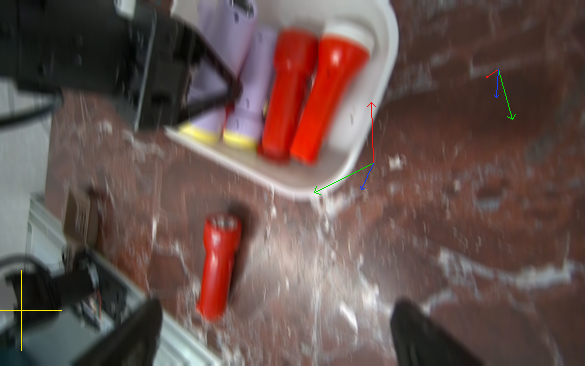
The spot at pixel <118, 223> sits 41 centimeters from the camera.
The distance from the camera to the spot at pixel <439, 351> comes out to 7 centimeters.
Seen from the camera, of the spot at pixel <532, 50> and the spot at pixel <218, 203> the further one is the spot at pixel <218, 203>.
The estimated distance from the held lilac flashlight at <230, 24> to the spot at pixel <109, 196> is 40 centimeters.
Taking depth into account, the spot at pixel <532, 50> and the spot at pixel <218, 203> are 34 centimeters apart.
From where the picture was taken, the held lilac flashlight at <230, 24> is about 19 centimeters away.
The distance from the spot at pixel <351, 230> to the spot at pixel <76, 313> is 59 centimeters.
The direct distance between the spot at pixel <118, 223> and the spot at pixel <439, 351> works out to 49 centimeters.
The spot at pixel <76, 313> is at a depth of 46 centimeters.
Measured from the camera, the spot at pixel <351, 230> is 26 centimeters away.
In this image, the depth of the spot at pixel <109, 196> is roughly 41 centimeters.
